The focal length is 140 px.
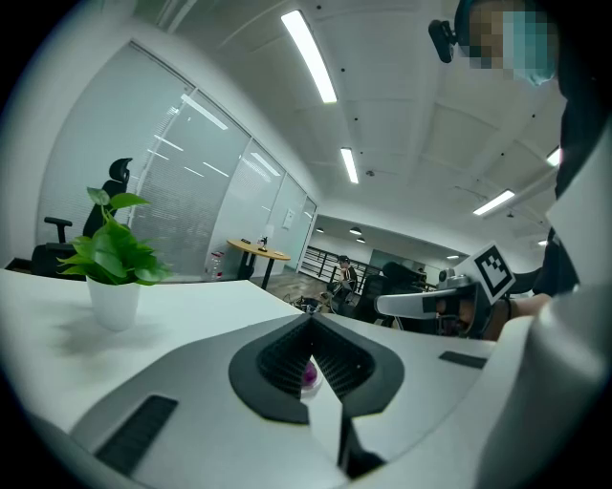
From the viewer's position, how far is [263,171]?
235.2 cm

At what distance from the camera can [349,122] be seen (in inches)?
83.74

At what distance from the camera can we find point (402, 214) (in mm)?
3484

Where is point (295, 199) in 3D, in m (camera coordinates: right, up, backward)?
(-0.292, 1.094, -3.424)

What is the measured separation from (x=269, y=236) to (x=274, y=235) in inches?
46.20

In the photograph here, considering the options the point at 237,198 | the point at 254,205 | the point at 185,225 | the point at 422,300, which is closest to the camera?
the point at 422,300

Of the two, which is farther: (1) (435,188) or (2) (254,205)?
(1) (435,188)

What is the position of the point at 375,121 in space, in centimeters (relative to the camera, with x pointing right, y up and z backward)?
(117.9, 214.7, -194.6)

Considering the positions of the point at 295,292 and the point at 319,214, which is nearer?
the point at 295,292

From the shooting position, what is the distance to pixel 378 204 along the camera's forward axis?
148.45 inches

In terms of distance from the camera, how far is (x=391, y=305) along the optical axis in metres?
0.157

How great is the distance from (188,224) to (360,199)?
13.375 ft

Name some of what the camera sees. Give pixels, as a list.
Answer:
- purple eggplant [310, 375]

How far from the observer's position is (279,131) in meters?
2.331

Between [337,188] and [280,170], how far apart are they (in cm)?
219.6

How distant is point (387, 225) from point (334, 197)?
1.811 metres

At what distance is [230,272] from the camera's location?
2.268 meters

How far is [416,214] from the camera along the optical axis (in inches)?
130.32
